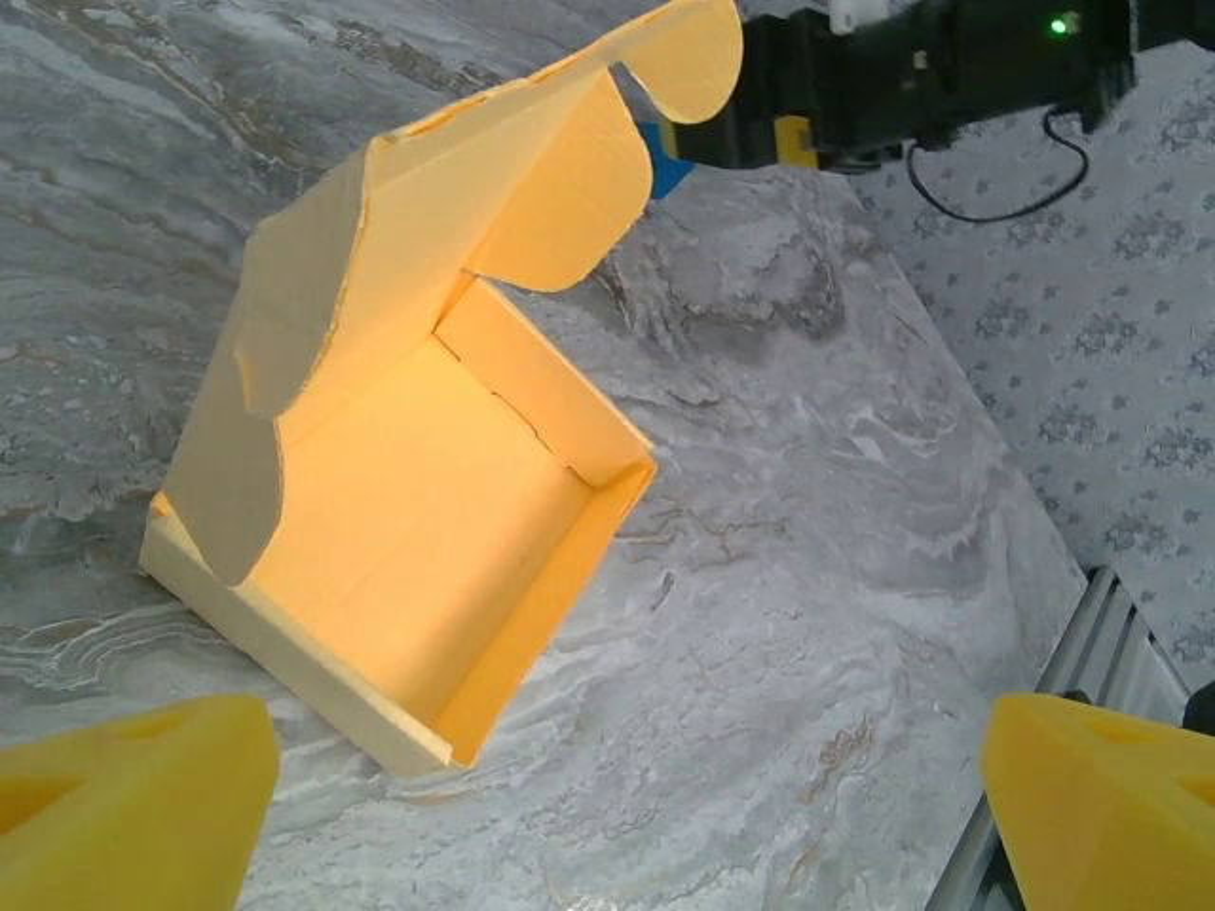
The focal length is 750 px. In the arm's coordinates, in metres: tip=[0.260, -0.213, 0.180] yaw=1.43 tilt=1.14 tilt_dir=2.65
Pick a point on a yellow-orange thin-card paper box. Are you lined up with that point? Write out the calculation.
Yellow-orange thin-card paper box: pixel (399, 492)
Spot straight below the gripper: (272, 848)
Gap right in the picture ≈ 0.017 m
Gap up in the picture ≈ 0.118 m
Picture right, in the arm's axes = (cos(yaw), sin(yaw)) = (cos(1.43), sin(1.43)) = (0.140, 0.990)
Picture up, in the arm's axes = (-sin(yaw), cos(yaw)) = (-0.990, 0.140)
Move = gap right · picture right + gap up · picture up = 0.017 · (0.140, 0.990) + 0.118 · (-0.990, 0.140) = (-0.114, 0.033) m
Goal = tip + move = (0.260, -0.213) + (-0.114, 0.033) = (0.146, -0.180) m
Distance to move = √((-0.114)² + 0.033²) = 0.119 m
Lined up (within 0.02 m)? 0.119 ≥ 0.02, so no
